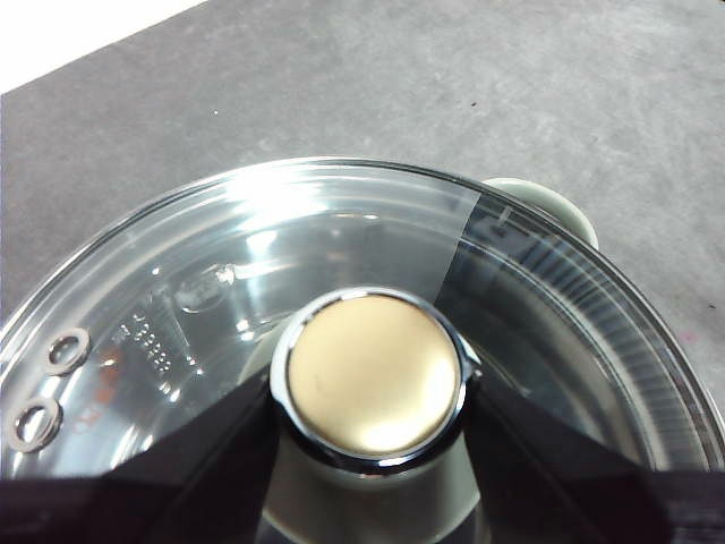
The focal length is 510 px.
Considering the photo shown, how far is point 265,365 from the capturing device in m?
0.131

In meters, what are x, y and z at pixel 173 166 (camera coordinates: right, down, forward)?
(-0.153, -0.083, 0.401)

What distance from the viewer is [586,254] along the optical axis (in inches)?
8.36

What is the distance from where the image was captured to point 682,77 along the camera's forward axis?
50.9 cm

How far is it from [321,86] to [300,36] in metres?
0.079

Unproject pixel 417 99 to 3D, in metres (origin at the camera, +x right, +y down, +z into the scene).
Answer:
(0.042, -0.157, 0.466)

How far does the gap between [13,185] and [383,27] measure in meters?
0.363

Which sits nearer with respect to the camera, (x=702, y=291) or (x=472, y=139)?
(x=702, y=291)

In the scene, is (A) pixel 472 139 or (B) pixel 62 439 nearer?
(B) pixel 62 439

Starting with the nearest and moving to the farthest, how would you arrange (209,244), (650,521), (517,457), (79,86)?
(650,521) < (517,457) < (209,244) < (79,86)

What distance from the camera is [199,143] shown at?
16.40 inches

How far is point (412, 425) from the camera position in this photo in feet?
0.368

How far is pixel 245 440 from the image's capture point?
0.103m

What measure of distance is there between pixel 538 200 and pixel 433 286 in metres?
0.069

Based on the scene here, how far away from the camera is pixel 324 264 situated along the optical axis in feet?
0.753

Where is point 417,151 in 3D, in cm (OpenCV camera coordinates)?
(3.9, -10.2, 43.1)

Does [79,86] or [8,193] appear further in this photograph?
[79,86]

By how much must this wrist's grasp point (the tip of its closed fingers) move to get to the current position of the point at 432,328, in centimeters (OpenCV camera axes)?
(1.5, -1.3, -0.7)

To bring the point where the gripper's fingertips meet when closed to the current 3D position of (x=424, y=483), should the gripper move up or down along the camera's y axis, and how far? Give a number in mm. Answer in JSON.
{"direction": "down", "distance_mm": 23}

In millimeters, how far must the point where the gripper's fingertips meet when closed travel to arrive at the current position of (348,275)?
103

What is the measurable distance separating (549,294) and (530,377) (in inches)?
1.54

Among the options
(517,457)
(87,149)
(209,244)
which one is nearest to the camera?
(517,457)

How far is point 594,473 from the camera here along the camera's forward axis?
8.8 centimetres

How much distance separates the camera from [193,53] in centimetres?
48.1

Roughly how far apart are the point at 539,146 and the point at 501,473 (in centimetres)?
39.0

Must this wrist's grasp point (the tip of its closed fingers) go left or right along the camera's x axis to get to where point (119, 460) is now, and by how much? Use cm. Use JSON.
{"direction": "left", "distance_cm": 4.0}

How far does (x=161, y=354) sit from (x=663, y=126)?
18.30 inches
